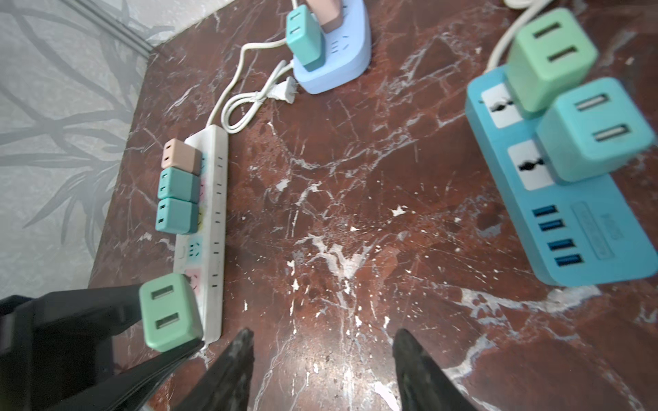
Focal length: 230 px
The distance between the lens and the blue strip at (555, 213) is 6.1 inches.
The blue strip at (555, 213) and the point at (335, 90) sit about 9.8 inches from each other.
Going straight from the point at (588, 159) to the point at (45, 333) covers 12.7 inches.
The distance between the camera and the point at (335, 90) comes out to 12.0 inches.
